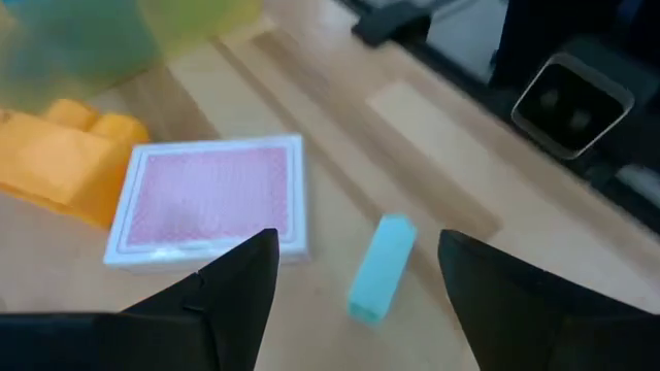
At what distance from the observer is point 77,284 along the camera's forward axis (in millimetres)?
162

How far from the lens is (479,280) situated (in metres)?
0.082

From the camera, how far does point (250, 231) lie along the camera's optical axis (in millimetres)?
155

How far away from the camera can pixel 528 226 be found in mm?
175

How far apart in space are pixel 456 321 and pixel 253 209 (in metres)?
0.108

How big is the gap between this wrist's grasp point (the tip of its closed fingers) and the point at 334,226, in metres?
0.067

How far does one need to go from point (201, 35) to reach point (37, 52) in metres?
0.097

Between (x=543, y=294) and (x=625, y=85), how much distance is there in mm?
146

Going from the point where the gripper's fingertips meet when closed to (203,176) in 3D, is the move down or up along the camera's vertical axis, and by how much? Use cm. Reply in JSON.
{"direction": "up", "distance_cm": 2.5}

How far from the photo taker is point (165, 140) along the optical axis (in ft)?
0.673

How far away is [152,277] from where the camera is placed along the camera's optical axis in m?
0.164

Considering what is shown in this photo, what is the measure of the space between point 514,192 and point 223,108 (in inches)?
7.22

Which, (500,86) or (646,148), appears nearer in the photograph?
(646,148)

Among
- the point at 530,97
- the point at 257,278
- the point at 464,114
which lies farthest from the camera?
the point at 464,114

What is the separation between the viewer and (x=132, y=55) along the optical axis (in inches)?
8.70

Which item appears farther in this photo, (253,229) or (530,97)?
(530,97)

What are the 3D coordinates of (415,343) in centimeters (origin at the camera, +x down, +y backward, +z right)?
(6.9, -14.8, 3.7)

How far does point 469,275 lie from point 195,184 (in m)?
0.135

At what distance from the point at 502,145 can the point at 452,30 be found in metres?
0.110

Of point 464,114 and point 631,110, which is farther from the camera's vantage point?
point 464,114

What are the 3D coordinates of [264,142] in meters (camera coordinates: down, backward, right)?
(-0.025, -0.180, -0.036)

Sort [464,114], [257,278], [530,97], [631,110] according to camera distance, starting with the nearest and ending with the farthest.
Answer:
[257,278], [631,110], [530,97], [464,114]

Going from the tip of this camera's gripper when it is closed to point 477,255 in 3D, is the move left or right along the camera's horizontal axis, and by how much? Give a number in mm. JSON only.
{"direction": "right", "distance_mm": 27}

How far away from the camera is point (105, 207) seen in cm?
17.0

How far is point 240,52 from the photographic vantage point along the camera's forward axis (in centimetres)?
24.4

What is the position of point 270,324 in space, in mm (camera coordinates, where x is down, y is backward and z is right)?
(62, -153, -28)

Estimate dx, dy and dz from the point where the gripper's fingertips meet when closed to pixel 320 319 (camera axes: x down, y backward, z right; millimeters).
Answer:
(41, -44, -16)
